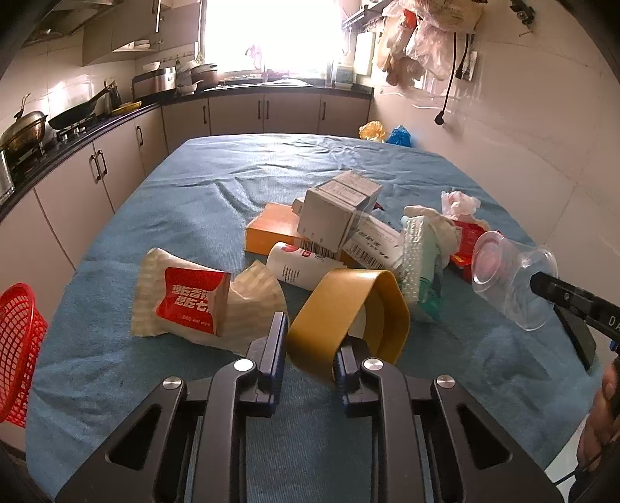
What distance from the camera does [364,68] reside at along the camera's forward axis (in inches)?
50.28

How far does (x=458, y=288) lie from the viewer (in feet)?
0.684

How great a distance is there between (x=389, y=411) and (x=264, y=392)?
0.041 meters

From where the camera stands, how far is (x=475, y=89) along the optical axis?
474 mm

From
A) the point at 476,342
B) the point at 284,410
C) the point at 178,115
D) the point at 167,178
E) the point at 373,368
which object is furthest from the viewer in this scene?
the point at 178,115

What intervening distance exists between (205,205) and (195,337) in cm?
19.2

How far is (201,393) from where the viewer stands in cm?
6.6

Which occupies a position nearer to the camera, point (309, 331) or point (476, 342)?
point (309, 331)

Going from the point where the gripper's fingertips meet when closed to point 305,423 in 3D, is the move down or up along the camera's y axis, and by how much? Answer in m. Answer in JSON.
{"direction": "down", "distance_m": 0.065}

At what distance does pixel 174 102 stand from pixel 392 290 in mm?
1774

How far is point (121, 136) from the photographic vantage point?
2.690ft

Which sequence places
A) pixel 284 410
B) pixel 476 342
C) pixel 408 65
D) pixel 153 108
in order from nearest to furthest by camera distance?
pixel 284 410 → pixel 476 342 → pixel 408 65 → pixel 153 108

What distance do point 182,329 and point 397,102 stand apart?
1330 mm

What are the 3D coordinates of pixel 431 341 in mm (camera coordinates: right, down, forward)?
(99, 68, 164)

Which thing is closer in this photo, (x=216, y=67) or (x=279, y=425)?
(x=279, y=425)

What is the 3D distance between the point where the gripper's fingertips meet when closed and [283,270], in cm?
6.2

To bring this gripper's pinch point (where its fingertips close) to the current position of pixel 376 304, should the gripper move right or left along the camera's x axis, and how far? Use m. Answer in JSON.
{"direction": "right", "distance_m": 0.040}

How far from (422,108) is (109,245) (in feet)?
3.680

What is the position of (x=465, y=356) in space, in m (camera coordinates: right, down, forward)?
(0.129, 0.082, 0.152)

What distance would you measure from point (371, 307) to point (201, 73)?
201.9 cm

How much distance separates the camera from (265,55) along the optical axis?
1350mm

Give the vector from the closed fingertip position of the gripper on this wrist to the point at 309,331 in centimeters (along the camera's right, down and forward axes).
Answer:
(0.1, -0.3, -3.2)

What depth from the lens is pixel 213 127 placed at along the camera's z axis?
52.80 inches

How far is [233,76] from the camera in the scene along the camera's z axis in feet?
5.011

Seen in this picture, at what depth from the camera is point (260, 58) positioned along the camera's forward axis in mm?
1331

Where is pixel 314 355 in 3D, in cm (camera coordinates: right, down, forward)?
(0.2, 4.1, 9.3)

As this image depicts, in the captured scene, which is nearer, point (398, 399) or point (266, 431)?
point (398, 399)
